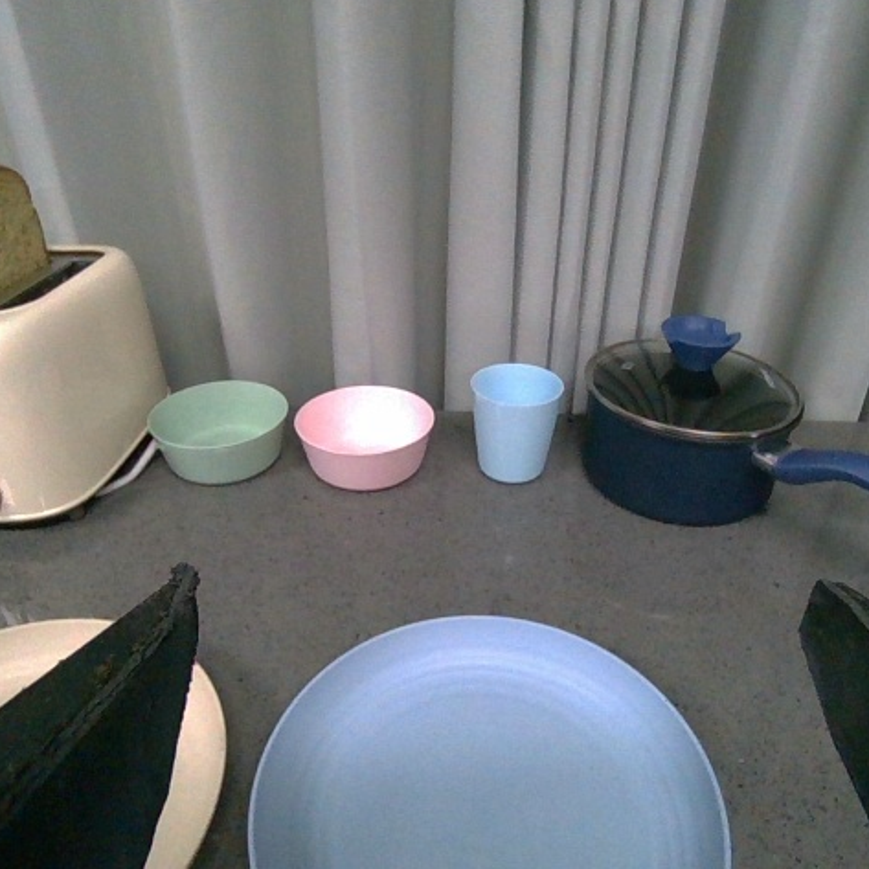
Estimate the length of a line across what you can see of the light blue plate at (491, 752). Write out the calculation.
True size ≈ 21.7 cm
Edges: (269, 742), (699, 742)
Apparent size = 699 - 269 = 430 px
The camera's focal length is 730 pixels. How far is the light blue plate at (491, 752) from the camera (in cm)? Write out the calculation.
Distance = focal length · true size / apparent size = 730 · 21.7 / 430 = 36.8 cm
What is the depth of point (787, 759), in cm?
39.0
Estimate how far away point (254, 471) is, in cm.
61.4
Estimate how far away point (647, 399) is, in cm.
56.1
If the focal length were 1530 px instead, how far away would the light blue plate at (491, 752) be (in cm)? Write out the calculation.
Distance = focal length · true size / apparent size = 1530 · 21.7 / 430 = 77.2 cm
